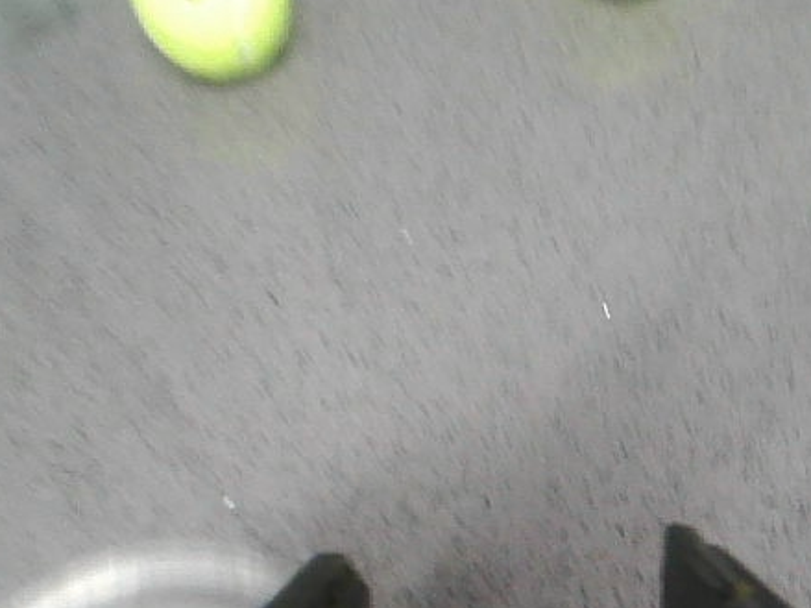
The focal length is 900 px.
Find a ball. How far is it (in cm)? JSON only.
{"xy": [224, 39], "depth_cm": 40.3}
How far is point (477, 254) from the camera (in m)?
0.403
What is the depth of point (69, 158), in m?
0.427
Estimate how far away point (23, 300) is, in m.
0.396
